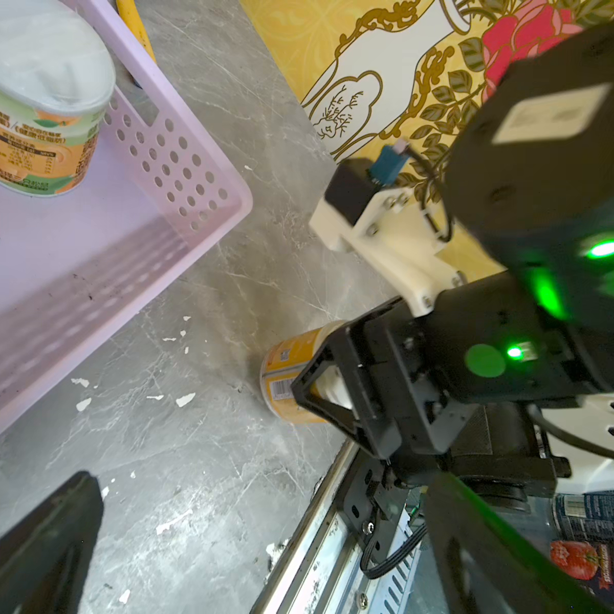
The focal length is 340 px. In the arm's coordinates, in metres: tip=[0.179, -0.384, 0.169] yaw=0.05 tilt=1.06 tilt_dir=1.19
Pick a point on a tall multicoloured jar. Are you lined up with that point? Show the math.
Tall multicoloured jar: at (38, 69)
Going straight down, the gripper lands at: (104, 482)
Offset right in the picture ≈ -0.091 m
Offset up in the picture ≈ 0.191 m
Picture right, in the arm's axes = (cos(yaw), sin(yaw)) = (cos(0.05), sin(0.05)) = (0.999, 0.050)
Picture up, in the arm's axes = (-sin(yaw), cos(yaw)) = (-0.050, 0.999)
Move = offset right × picture right + offset up × picture up = -0.091 × (0.999, 0.050) + 0.191 × (-0.050, 0.999) = (-0.100, 0.186) m
Goal = tip + move = (0.179, -0.384) + (-0.100, 0.186) = (0.079, -0.198) m
Distance to move = √((-0.100)² + 0.186²) = 0.211 m
Lined up (within 0.02 m)? 0.211 ≥ 0.02, so no
